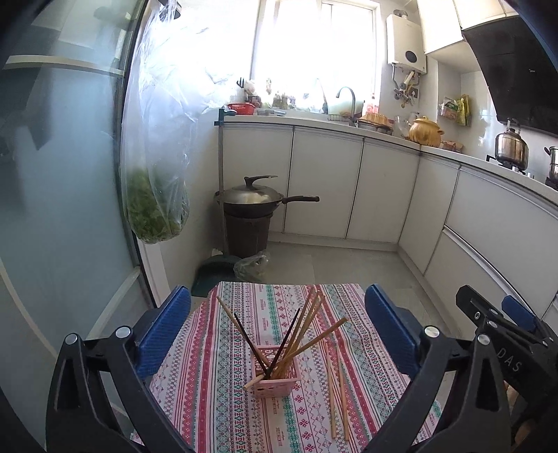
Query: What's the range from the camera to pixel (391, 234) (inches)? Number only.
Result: 52.4
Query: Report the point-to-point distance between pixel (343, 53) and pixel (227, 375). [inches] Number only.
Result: 86.2
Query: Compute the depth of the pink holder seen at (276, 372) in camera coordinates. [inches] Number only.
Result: 12.7
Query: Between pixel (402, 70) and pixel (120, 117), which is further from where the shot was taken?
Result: pixel (402, 70)
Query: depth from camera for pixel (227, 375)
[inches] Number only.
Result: 14.0
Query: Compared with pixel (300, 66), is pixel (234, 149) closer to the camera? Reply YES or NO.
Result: YES.
